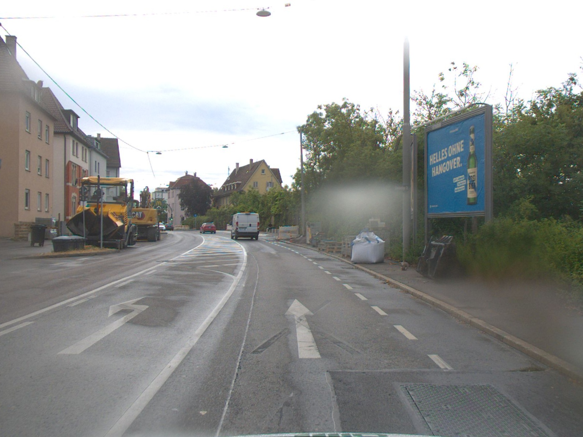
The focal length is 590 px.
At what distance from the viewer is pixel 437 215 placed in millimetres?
18451

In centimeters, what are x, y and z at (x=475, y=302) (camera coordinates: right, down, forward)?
(334, 146, 1060)

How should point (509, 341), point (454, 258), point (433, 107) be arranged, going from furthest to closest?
point (433, 107)
point (454, 258)
point (509, 341)

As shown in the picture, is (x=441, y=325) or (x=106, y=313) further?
(x=106, y=313)

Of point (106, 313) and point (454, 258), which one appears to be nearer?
point (106, 313)

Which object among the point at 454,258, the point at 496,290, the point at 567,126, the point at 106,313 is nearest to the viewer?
the point at 106,313

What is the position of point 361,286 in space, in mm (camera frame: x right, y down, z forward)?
(1666, 1545, 14018)

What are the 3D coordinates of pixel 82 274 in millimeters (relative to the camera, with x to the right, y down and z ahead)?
(-5768, 1473, 16487)

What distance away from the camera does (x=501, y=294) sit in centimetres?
1141

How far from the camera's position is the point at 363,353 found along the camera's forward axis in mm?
6935

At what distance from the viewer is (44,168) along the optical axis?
49.0m

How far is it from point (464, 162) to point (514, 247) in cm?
388

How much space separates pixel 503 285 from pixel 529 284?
48.8 inches

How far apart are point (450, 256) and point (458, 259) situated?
9.8 inches

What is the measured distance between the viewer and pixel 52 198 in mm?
51858

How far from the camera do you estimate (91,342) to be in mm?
7366

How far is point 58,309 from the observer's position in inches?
394

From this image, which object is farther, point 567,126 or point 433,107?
point 433,107

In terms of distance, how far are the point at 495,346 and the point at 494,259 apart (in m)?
6.23

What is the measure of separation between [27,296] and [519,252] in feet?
34.6

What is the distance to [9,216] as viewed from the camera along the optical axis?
139 ft

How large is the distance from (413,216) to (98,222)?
18.4 metres

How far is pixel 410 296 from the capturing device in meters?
12.2
